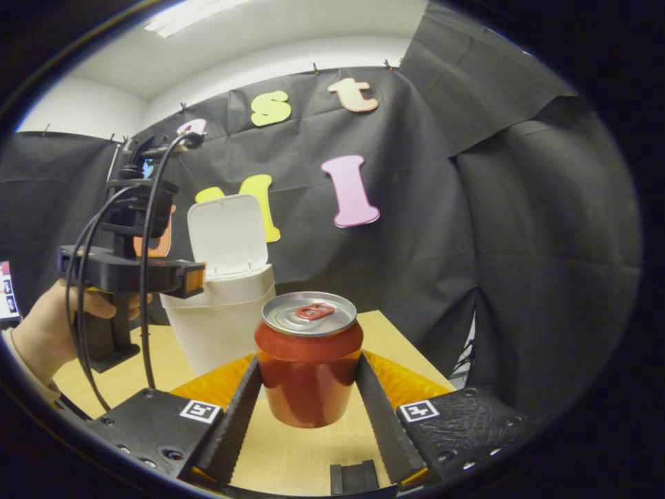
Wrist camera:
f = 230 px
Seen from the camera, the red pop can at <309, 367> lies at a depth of 9.2 cm.
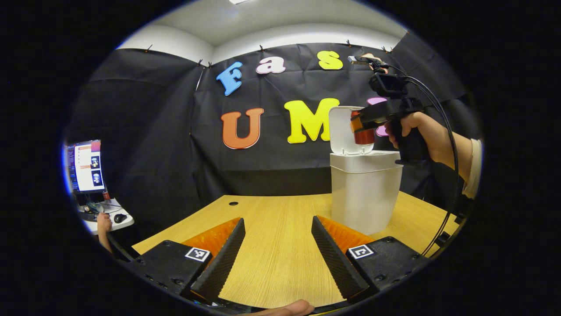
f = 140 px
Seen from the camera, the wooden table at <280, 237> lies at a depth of 37.1 cm.
